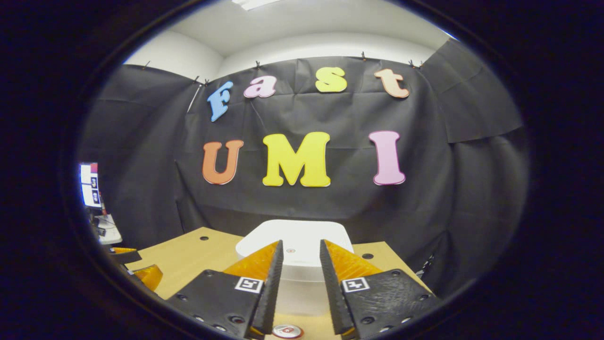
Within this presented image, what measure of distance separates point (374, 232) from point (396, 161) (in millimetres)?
431

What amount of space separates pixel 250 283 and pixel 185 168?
1.17 meters

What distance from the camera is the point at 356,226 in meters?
0.70

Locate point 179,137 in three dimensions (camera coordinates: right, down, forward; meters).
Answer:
(-1.029, -0.348, 0.881)

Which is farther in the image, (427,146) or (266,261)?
(427,146)

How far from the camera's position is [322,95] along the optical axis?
0.77m

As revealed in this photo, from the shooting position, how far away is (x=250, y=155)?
0.81 meters

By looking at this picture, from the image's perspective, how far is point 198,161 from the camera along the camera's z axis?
86.1 centimetres

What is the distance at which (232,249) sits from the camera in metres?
0.61

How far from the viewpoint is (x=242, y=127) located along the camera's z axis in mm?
843

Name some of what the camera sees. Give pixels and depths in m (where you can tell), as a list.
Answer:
- pop can (288, 332)
- bin lid (297, 229): 0.335 m

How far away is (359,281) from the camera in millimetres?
60

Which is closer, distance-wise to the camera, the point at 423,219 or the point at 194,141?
the point at 423,219

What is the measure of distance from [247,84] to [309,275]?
1230 millimetres

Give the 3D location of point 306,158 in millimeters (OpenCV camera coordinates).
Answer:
(9, -92, 760)

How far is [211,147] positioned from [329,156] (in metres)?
0.77

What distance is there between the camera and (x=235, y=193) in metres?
0.81

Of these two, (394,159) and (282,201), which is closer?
(394,159)
